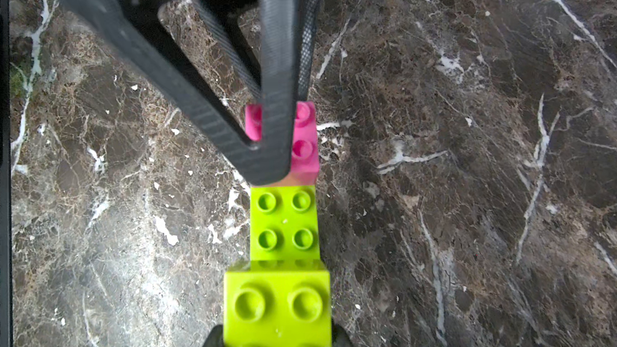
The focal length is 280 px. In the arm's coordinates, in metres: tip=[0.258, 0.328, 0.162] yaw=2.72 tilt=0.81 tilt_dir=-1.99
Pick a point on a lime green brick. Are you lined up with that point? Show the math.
Lime green brick: pixel (276, 326)
Where the gripper would land if lowered straight down: (276, 336)
Gap right in the image ≈ 0.000 m
Gap up in the image ≈ 0.004 m
Image right, in the arm's axes = (cos(yaw), sin(yaw)) = (cos(2.72), sin(2.72)) = (-0.912, 0.409)
Image up, in the arm's axes = (-sin(yaw), cos(yaw)) = (-0.409, -0.912)
Move = gap right × image right + gap up × image up = 0.000 × (-0.912, 0.409) + 0.004 × (-0.409, -0.912) = (-0.002, -0.004) m
New position = tip + move = (0.258, 0.328) + (-0.002, -0.004) = (0.256, 0.324) m
Distance to move = √((-0.002)² + (-0.004)²) = 0.004 m
Lined up (within 0.02 m)? 0.004 < 0.02, so yes
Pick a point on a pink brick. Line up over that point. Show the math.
Pink brick: pixel (304, 171)
Where the gripper would land if lowered straight down: (276, 336)
Gap right in the image ≈ 0.011 m
Gap up in the image ≈ 0.058 m
Image right, in the arm's axes = (cos(yaw), sin(yaw)) = (cos(2.72), sin(2.72)) = (-0.912, 0.409)
Image up, in the arm's axes = (-sin(yaw), cos(yaw)) = (-0.409, -0.912)
Move = gap right × image right + gap up × image up = 0.011 × (-0.912, 0.409) + 0.058 × (-0.409, -0.912) = (-0.034, -0.048) m
New position = tip + move = (0.258, 0.328) + (-0.034, -0.048) = (0.224, 0.280) m
Distance to move = √((-0.034)² + (-0.048)²) = 0.059 m
Already lined up (within 0.02 m)? 0.059 ≥ 0.02, so no
